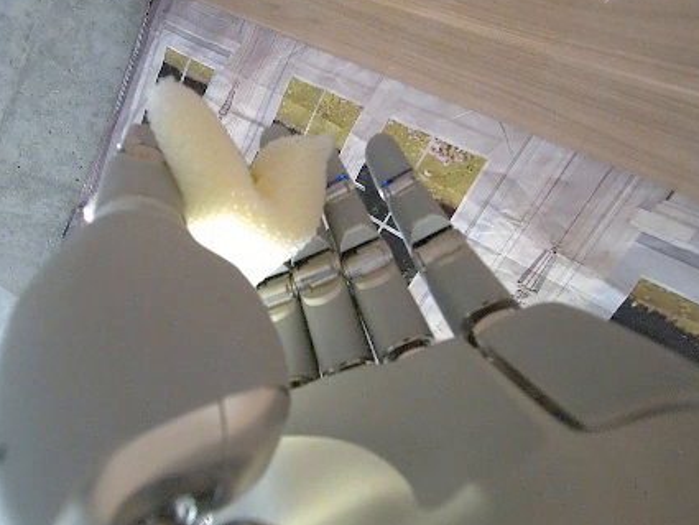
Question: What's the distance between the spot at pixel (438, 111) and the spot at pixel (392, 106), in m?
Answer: 0.066 meters or so.

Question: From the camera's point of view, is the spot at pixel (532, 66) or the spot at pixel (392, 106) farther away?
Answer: The spot at pixel (392, 106).

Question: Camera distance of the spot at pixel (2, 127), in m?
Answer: Roughly 0.668 meters from the viewpoint.

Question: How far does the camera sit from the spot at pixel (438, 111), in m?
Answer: Roughly 0.544 meters from the viewpoint.

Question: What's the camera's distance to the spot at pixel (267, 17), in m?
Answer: Depth: 0.608 meters.

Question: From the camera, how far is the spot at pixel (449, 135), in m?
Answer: Roughly 0.536 meters.

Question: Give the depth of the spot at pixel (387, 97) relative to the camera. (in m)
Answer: Looks like 0.571 meters.

